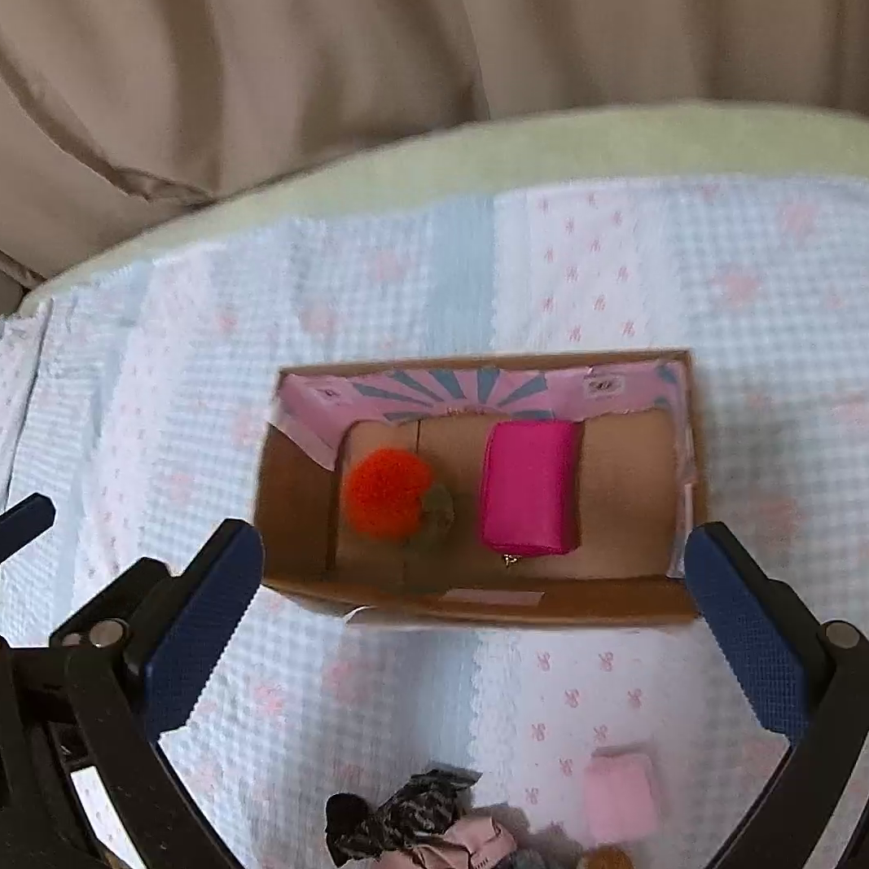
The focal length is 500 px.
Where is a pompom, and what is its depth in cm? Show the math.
Pixel: (386, 488)
Edge pixels: (372, 536), (398, 449)
Span in pixels = √((398 - 372)² + (536 - 449)²) = 91 px
Real span ≈ 7.3 cm
Distance from the camera = focal length · real span / span in pixels = 500 · 7.3 / 91 = 40.1 cm
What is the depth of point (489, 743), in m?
0.327
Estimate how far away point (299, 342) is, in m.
0.521
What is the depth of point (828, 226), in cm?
39.4
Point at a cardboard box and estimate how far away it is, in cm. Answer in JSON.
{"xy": [639, 480], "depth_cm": 36.7}
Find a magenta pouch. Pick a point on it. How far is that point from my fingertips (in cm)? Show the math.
Where the fingertips would meet: at (474, 522), depth ≈ 12.9 cm
Magenta pouch: at (531, 458), depth ≈ 36.4 cm
Forward = object depth - fingertip depth = 36.4 - 12.9 = 23.5 cm
Right of the fingertips ≈ 4.4 cm
Down from the fingertips ≈ 1.8 cm
Total distance = √(forward² + right² + down²) = √(23.5² + 4.4² + 1.8²) = 24.0 cm
